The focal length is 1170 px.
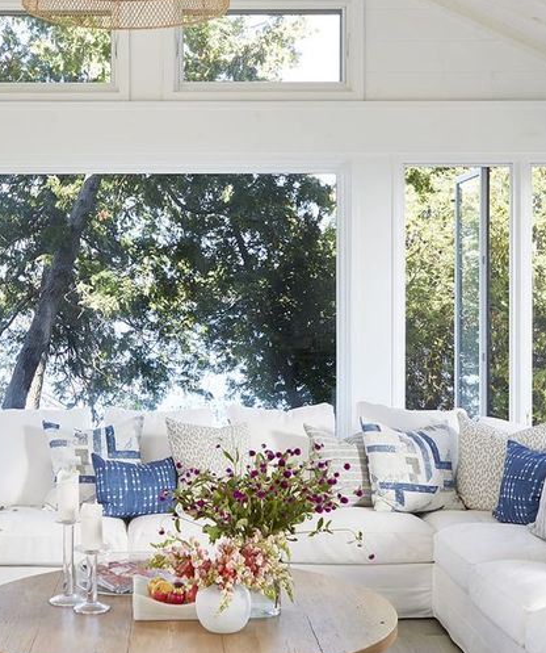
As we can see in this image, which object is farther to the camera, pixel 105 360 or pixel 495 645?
pixel 105 360

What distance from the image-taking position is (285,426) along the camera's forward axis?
595 cm

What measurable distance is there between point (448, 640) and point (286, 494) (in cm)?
181

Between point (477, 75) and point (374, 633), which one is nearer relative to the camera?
point (374, 633)

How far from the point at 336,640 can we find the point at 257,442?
2.39m

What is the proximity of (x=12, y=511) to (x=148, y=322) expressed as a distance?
1.53m

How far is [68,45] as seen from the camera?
648 centimetres

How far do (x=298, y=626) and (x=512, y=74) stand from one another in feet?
12.8

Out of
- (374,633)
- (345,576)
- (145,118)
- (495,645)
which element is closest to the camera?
(374,633)

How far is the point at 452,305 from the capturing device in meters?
6.60

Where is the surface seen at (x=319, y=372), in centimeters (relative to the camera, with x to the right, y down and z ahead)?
(26, 26, 664)

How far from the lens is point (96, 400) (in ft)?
21.6

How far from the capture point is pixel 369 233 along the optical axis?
6526 millimetres

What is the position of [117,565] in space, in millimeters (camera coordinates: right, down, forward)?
(-572, 877, 4314)

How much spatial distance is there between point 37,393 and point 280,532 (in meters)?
3.29

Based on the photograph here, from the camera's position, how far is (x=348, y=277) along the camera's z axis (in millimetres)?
6537

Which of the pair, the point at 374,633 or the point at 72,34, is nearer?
the point at 374,633

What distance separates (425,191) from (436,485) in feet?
5.93

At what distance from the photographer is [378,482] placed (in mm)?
5595

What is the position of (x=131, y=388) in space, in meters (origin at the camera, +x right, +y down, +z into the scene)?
(-0.80, 0.35, 6.60)

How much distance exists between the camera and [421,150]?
6480mm

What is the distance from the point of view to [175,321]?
21.7 ft

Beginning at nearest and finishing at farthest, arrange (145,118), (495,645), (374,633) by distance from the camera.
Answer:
(374,633)
(495,645)
(145,118)
